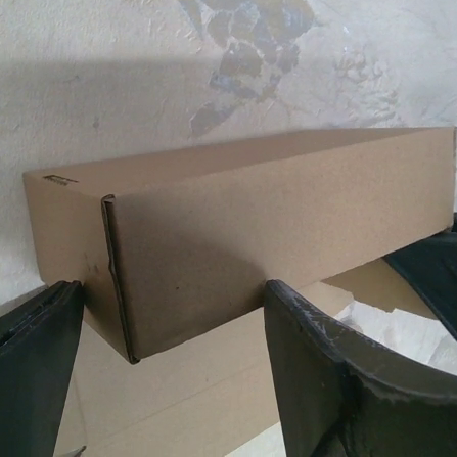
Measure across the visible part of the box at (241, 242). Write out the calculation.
Real span ≈ 19.2 cm
Endpoints: (41, 272), (452, 211)
Apparent span = √((452 − 41)² + (272 − 211)²) = 416 px
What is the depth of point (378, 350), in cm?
8.7
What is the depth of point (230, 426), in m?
0.276
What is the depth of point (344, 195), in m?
0.168
